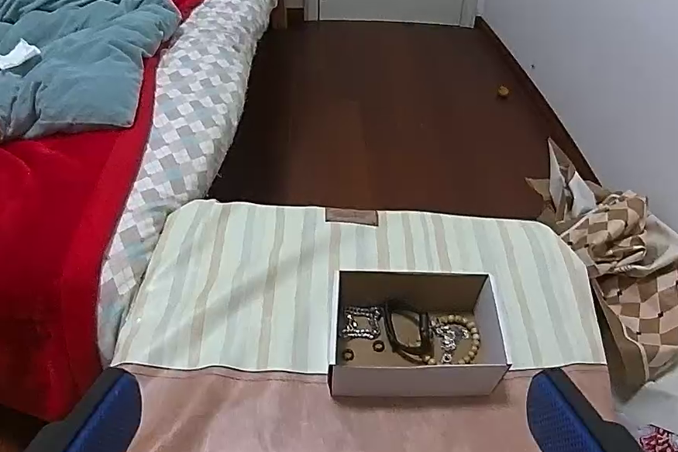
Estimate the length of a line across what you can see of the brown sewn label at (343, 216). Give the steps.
Real size: about 7.6 cm
Edge pixels: (325, 215), (378, 218)
Size in the image = sqrt((378 - 325)^2 + (218 - 215)^2) = 53 px
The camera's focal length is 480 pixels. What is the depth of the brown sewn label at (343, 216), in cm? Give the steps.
Depth = focal length * real size / size in the image = 480 * 7.6 / 53 = 68.8 cm
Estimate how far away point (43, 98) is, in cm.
72.8
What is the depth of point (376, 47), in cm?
217.4
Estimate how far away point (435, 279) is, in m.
0.53
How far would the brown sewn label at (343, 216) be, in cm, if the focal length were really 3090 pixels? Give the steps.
Depth = focal length * real size / size in the image = 3090 * 7.6 / 53 = 443.1 cm
